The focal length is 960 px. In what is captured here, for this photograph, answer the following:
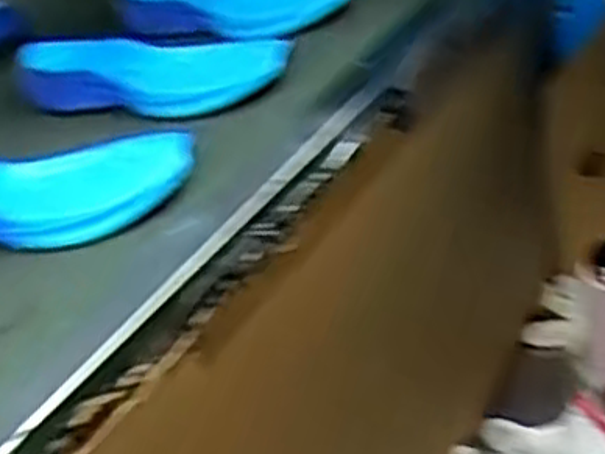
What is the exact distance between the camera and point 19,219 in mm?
627

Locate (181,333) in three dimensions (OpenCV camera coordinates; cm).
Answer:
(-7.1, 6.2, 56.4)

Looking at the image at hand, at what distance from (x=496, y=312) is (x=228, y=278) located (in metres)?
0.575

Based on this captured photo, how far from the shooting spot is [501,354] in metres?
1.086

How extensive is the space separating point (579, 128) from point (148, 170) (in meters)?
0.585

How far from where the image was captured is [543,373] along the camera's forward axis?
1.085m

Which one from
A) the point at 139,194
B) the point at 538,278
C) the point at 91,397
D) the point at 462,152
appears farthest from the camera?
the point at 538,278

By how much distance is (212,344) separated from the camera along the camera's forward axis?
579 millimetres

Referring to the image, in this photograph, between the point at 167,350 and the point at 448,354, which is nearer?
the point at 167,350

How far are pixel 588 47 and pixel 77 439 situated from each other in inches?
27.08

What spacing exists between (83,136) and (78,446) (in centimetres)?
38.9

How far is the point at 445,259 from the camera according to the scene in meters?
0.982

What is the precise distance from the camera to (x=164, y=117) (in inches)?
30.52

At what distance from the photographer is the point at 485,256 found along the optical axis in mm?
1057

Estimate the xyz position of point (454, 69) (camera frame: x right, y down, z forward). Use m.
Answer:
(0.131, -0.136, 0.827)

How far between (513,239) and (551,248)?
0.270 feet

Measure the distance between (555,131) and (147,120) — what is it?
1.571 feet

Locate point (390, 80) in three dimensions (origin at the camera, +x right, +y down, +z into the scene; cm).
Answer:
(7.5, -12.4, 81.2)

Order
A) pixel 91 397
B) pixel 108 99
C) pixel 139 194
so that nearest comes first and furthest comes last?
pixel 91 397 → pixel 139 194 → pixel 108 99

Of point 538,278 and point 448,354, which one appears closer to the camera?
point 448,354

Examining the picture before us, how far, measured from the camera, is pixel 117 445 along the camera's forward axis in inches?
20.54

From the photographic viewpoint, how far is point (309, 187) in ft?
2.204
